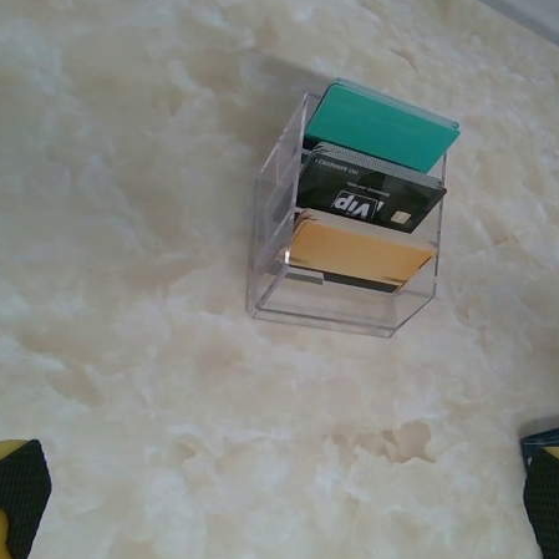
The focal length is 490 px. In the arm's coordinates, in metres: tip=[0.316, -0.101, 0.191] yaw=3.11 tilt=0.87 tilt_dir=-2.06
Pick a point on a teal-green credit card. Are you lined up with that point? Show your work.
Teal-green credit card: pixel (356, 117)
Spot straight below the gripper: (122, 450)
Error right in the picture ≈ 0.097 m
Error up in the picture ≈ 0.179 m
Picture right, in the arm's axes = (cos(yaw), sin(yaw)) = (cos(3.11), sin(3.11)) = (-1.000, 0.032)
Picture up, in the arm's axes = (-sin(yaw), cos(yaw)) = (-0.032, -1.000)
Move = error right · picture right + error up · picture up = 0.097 · (-1.000, 0.032) + 0.179 · (-0.032, -1.000) = (-0.103, -0.176) m
Goal = tip + move = (0.316, -0.101) + (-0.103, -0.176) = (0.213, -0.277) m
Length of the move = √((-0.103)² + (-0.176)²) = 0.204 m
Lined up (within 0.02 m)? 0.204 ≥ 0.02, so no
